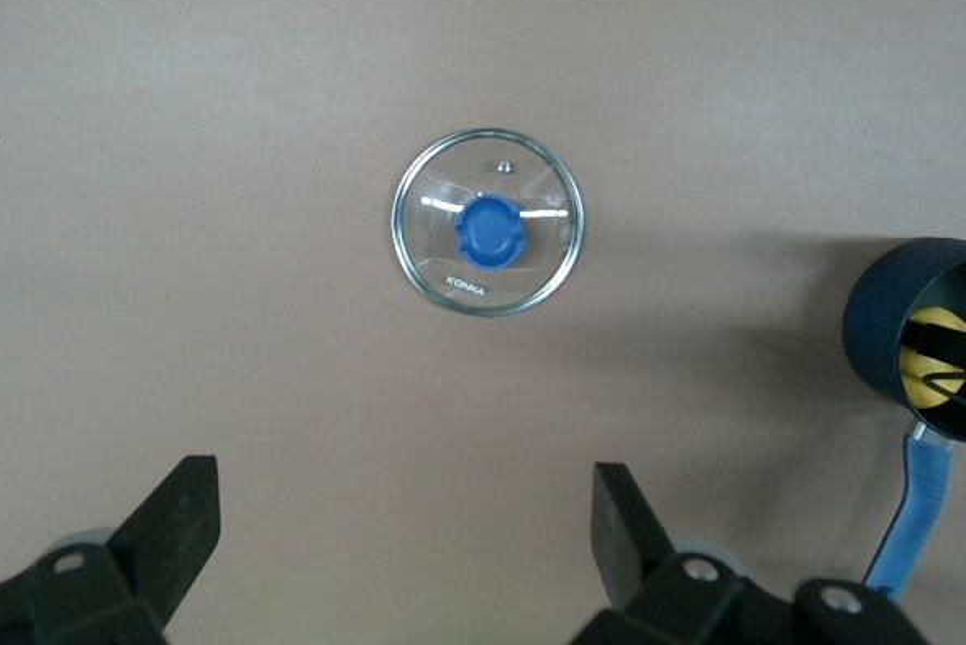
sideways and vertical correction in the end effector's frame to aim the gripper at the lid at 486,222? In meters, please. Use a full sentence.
Aligning the claw with the lid at 486,222 in the end effector's frame takes 0.043 m to the right and 0.060 m up.

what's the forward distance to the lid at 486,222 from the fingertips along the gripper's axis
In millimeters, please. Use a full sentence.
The lid at 486,222 lies ahead of the gripper tips, along the gripper axis, by 369 mm.

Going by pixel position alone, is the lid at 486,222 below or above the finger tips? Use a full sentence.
In the picture, the lid at 486,222 is above the finger tips.

